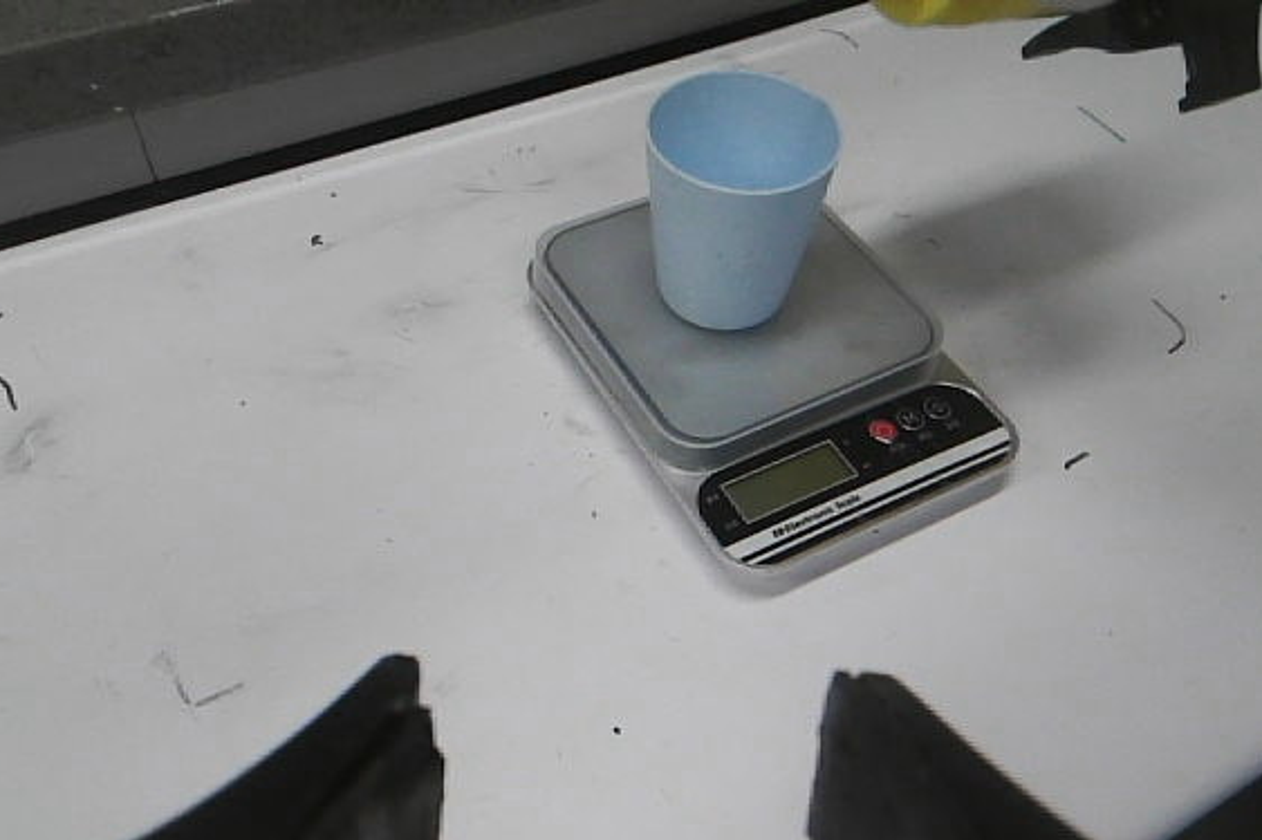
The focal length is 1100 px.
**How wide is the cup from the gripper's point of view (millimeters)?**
Approximately 65mm.

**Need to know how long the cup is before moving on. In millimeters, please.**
Approximately 100mm.

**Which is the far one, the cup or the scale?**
The scale.

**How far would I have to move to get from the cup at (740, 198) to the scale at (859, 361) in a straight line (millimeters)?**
Approximately 103mm.

